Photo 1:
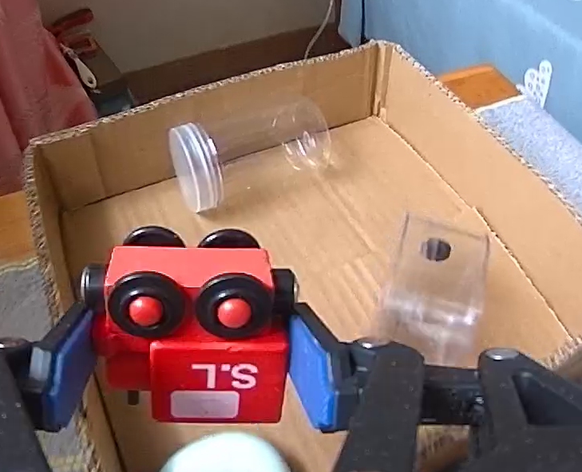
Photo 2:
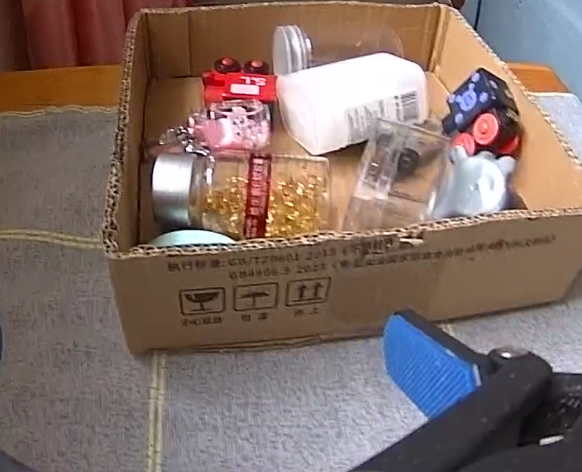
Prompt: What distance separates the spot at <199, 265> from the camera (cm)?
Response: 24.7 centimetres

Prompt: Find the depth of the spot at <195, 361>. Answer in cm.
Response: 29.4 centimetres

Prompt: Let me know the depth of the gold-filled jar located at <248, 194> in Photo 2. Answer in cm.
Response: 30.5 centimetres

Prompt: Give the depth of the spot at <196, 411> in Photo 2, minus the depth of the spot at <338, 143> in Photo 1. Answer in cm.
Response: -14.2 centimetres

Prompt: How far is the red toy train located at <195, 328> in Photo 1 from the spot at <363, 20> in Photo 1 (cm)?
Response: 122.8 centimetres

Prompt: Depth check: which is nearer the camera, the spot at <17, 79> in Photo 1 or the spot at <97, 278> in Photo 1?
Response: the spot at <97, 278> in Photo 1

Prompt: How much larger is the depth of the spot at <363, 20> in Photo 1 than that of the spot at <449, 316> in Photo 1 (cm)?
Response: 99.6 centimetres

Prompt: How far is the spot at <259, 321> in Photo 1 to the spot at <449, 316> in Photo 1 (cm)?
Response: 13.9 centimetres

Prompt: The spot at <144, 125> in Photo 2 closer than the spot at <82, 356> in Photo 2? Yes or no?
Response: no

